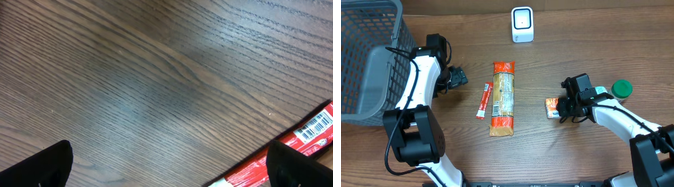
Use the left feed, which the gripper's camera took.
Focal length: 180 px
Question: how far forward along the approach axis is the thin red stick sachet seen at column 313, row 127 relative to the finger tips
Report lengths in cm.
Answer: 6 centimetres

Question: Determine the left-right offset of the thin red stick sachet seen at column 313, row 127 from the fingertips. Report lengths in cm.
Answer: 13 centimetres to the right

